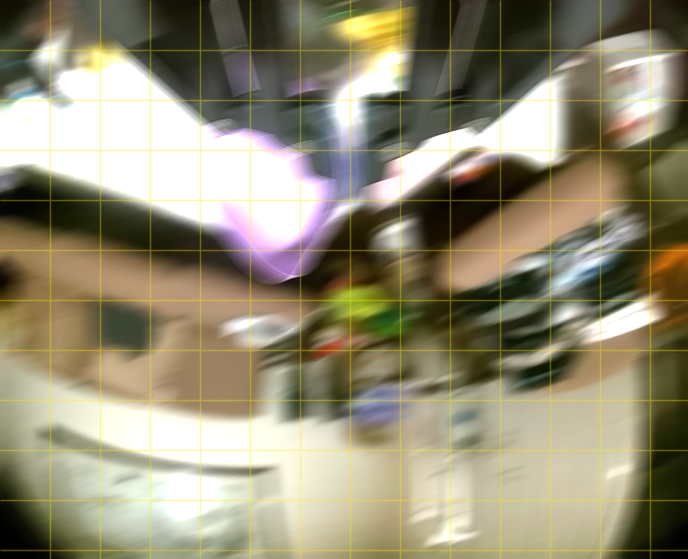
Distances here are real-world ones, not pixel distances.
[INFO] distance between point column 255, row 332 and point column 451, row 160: 1.03 meters
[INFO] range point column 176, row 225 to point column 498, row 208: 1.19 meters
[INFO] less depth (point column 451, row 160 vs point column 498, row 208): point column 451, row 160
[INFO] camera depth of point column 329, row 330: 1.30 meters
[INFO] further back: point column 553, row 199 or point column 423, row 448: point column 423, row 448
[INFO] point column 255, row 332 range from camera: 1.09 meters
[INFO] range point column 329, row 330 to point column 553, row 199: 1.11 meters
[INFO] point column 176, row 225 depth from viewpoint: 0.91 meters
